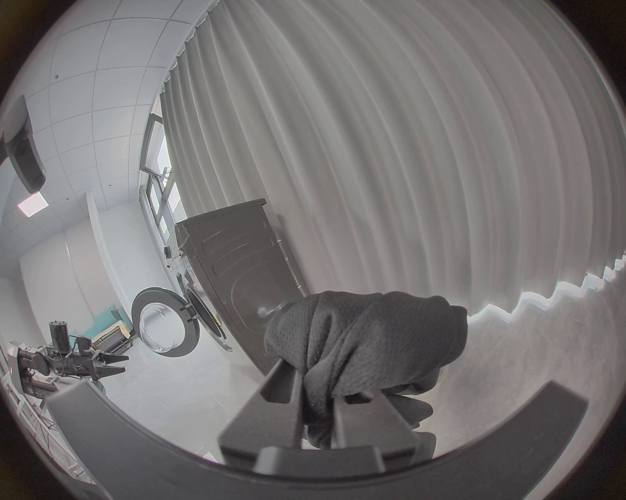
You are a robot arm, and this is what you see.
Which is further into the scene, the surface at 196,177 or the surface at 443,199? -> the surface at 196,177
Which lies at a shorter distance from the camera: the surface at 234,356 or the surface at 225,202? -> the surface at 234,356
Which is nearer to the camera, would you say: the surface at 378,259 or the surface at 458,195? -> the surface at 458,195
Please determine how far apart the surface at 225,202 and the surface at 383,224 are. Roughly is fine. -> ~104 centimetres
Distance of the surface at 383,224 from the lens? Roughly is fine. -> ~66 centimetres
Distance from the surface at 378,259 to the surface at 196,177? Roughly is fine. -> ~148 centimetres
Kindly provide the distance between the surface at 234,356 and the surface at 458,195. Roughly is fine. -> ~120 centimetres
